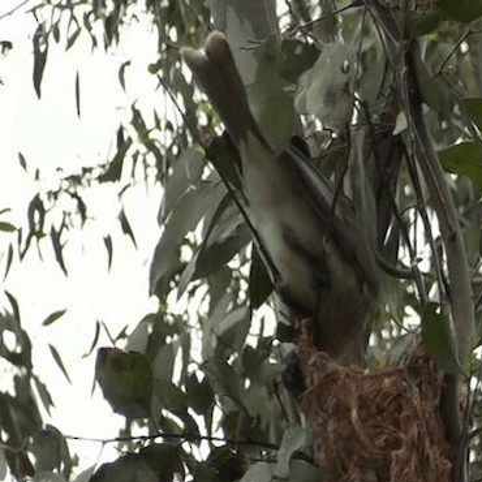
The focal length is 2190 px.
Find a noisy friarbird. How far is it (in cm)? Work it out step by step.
Location: (295, 216)
Edge pixels: (206, 39), (362, 354)
Span in the image = √((362 − 206)² + (354 − 39)²) = 352 px
Physical span ≈ 24.9 cm
Depth = focal length × physical span / span in the image = 2190 × 24.9 / 352 = 154.9 cm
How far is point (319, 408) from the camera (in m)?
1.558
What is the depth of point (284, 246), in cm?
154.4
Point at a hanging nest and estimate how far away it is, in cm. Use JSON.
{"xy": [382, 467], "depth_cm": 155.9}
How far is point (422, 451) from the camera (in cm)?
153.0
